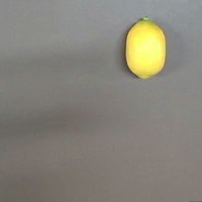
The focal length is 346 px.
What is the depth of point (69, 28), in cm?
55.0
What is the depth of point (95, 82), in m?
0.57
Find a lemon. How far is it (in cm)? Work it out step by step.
Position in the image: (147, 47)
Edge pixels: (145, 17), (145, 78)
Size in pixels = 78 - 17 = 61 px
Physical size ≈ 9.2 cm
Depth = focal length · physical size / size in pixels = 346 · 9.2 / 61 = 52.2 cm
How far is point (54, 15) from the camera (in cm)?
54.6
